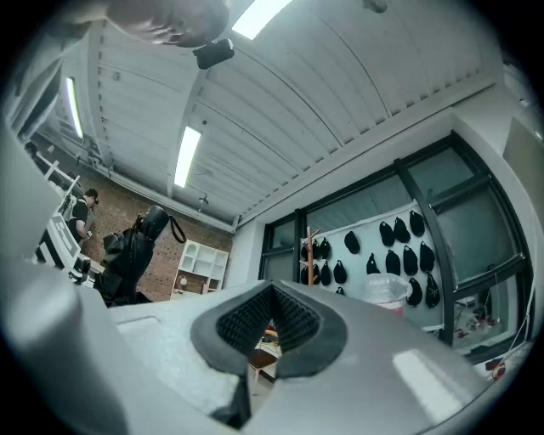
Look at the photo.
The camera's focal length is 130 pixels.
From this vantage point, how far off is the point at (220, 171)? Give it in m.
2.08 metres
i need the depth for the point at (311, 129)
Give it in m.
1.35 metres
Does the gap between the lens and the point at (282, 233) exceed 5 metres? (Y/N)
N
